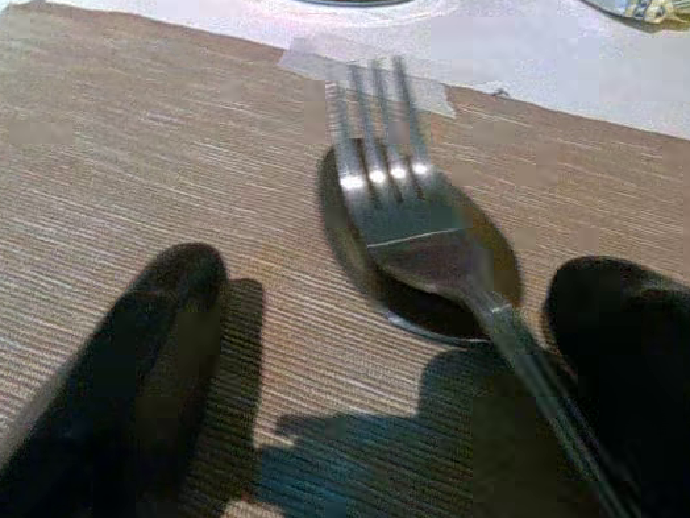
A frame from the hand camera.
hey which is further back, the fork located at (407, 216) or the surface at (233, 87) the surface at (233, 87)
Would you say the spoon located at (489, 249) sits under 6 centimetres away from the camera? Write 1 for yes and 0 for no. 0
What's the camera depth reading for the surface at (277, 222)? Answer in centimetres. Roughly is fine. Spell it out. thirteen centimetres
Estimate how far from the lens the surface at (128, 146) is. Answer in centimetres. Roughly is fine. Spell it out. fifteen centimetres
